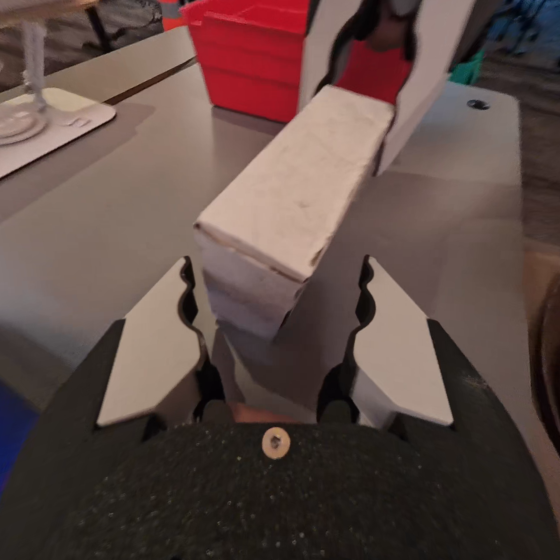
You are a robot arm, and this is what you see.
**Do you think point (106, 116) or the bench at (121, 212) is closer to the camera?
[A] point (106, 116)
[B] the bench at (121, 212)**
B

**i need the depth for point (346, 323)
[A] 0.393 m
[B] 0.192 m**
B

**How far does point (184, 355) lie from the point of view of this shot?
[A] 0.073 m
[B] 0.046 m
[C] 0.116 m
[D] 0.183 m**
A

**For this image, is the camera closer to point (11, 156) or not, when compared with point (158, 97)?
[A] Yes
[B] No**
A

**What's the range from the camera to point (353, 345)?
[A] 0.175 m
[B] 0.078 m
[C] 0.117 m
[D] 0.263 m**
B

**Measure how far point (158, 97) and the bench at (121, 212) are from each other.
[A] 0.386 m
[B] 0.267 m**
B

**Find the depth of point (521, 355).
[A] 0.182 m
[B] 0.392 m**
A

